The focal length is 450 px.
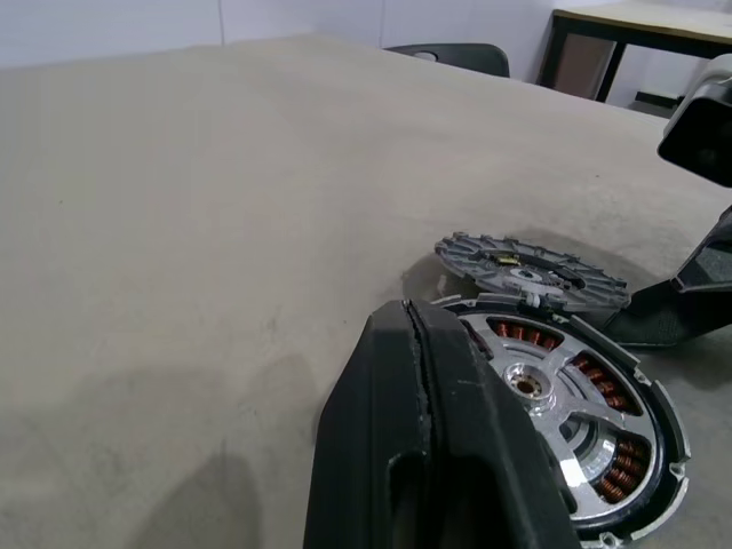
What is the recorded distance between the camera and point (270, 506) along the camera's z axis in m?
0.130

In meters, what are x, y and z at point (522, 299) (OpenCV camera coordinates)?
(0.060, 0.008, 0.170)

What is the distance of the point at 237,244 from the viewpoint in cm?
23.3

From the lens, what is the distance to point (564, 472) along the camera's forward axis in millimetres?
118

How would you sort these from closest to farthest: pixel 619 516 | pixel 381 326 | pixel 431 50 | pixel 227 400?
pixel 381 326
pixel 619 516
pixel 227 400
pixel 431 50

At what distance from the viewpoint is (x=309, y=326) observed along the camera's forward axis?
19.0 centimetres

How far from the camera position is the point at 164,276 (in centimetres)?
20.8

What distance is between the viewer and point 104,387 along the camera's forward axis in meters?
0.158

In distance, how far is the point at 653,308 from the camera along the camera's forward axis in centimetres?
19.1

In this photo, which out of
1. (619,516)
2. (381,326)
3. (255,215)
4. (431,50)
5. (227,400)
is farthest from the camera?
(431,50)

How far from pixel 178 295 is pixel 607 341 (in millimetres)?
171

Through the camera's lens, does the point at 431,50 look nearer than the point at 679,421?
No

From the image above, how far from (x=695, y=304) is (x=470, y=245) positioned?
0.319 ft

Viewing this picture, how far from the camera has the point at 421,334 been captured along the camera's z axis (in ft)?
0.251

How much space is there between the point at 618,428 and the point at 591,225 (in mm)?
198

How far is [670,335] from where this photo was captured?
189 millimetres

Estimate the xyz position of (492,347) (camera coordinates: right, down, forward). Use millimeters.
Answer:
(43, 23, 150)

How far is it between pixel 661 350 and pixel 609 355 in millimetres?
71

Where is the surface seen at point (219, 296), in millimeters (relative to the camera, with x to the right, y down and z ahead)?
(-64, 9, 200)

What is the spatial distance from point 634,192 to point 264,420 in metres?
0.328

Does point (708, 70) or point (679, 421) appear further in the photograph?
point (708, 70)

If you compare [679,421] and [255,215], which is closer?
[679,421]

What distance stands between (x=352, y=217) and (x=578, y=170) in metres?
0.217
